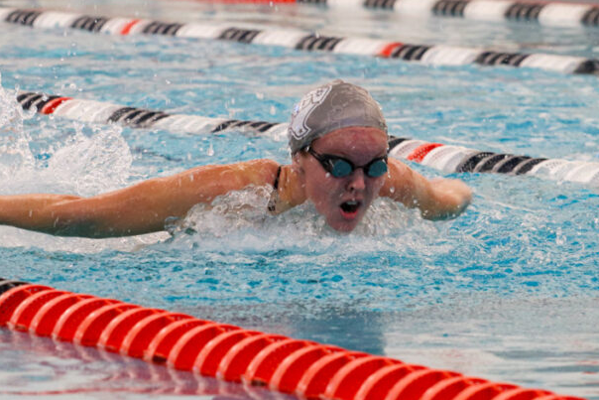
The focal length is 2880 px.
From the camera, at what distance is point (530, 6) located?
63.5ft

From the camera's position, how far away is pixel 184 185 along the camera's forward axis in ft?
24.5

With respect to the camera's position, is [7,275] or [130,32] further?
[130,32]

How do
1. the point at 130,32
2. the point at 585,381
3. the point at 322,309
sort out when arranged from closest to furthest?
the point at 585,381
the point at 322,309
the point at 130,32

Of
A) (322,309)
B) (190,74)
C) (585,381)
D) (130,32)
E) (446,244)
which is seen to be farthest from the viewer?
(130,32)

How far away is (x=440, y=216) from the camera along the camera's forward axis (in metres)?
8.33

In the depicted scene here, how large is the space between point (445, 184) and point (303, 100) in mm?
1084

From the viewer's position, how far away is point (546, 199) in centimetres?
937

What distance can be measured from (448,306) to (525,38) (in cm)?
1052

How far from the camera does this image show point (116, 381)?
5655 millimetres

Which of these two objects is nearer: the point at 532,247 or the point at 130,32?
the point at 532,247

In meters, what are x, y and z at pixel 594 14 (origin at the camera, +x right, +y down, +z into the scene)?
(1.90, -1.20, 18.59)

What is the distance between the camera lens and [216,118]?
39.2 ft

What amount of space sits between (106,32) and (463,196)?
30.4 ft

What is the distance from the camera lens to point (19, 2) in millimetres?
19801

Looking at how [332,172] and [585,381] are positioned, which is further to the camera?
[332,172]

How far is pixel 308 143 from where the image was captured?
23.8 feet

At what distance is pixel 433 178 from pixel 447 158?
0.26 metres

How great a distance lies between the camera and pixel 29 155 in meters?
9.79

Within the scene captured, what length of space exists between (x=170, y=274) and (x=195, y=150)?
3507mm

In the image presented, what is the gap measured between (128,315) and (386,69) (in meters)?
8.89

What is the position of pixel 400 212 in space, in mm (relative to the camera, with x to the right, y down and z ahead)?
(282, 36, 8073)

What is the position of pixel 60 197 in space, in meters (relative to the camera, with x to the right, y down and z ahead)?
(-0.63, -0.01, 7.56)
